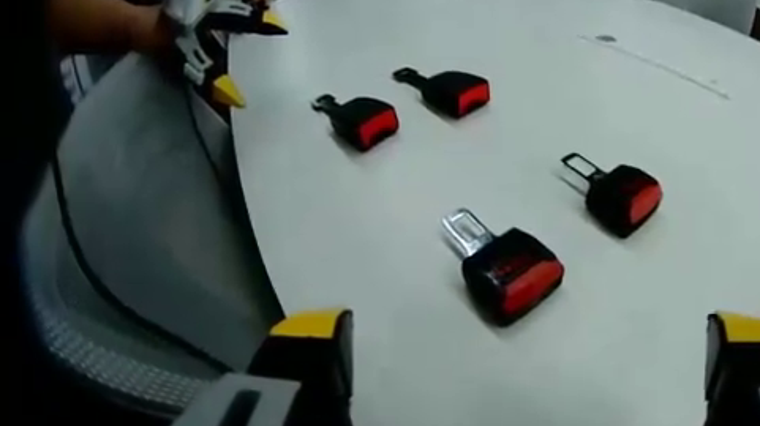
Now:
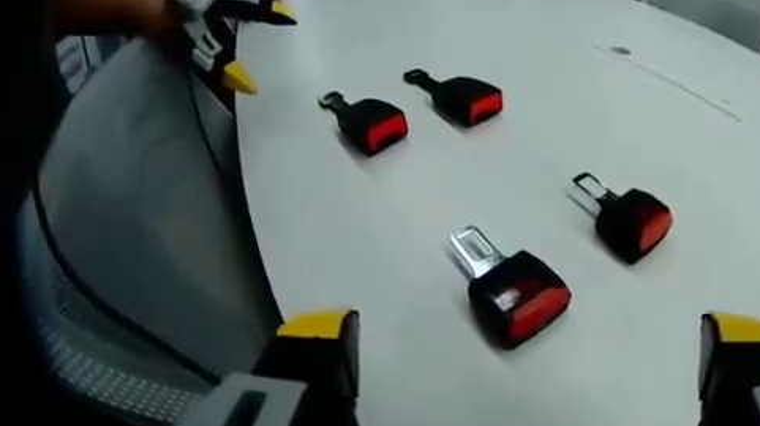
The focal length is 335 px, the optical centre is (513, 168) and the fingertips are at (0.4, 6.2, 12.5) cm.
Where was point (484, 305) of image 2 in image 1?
[477, 282]
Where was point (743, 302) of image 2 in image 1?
[738, 273]
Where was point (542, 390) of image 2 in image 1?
[540, 366]
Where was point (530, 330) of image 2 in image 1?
[524, 305]
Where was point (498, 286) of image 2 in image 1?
[491, 262]
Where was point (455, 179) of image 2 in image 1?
[446, 167]
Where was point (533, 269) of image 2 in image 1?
[525, 244]
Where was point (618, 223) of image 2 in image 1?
[608, 199]
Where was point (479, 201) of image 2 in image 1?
[470, 186]
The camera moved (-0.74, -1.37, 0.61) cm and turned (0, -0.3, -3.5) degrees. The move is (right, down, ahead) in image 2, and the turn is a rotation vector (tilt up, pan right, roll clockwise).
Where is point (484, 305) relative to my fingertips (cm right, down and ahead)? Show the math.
Match in image 1: (477, 282)
Lens distortion: too large to triangulate
Estimated depth ≈ 18.1 cm
Right of the camera ≈ -1.7 cm
Down from the camera ≈ 7.9 cm
Offset = (right, down, depth) − fingertips = (-1.7, 7.9, 18.1) − (0.4, 6.2, 12.5) = (-2.1, 1.7, 5.6) cm
Is that point where the fingertips would close? no
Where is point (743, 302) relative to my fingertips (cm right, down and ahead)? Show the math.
Match in image 1: (738, 273)
Lens distortion: too large to triangulate
Estimated depth ≈ 20.4 cm
Right of the camera ≈ 18.2 cm
Down from the camera ≈ 10.6 cm
Offset = (right, down, depth) − fingertips = (18.2, 10.6, 20.4) − (0.4, 6.2, 12.5) = (17.8, 4.4, 7.9) cm
Is that point where the fingertips would close? no
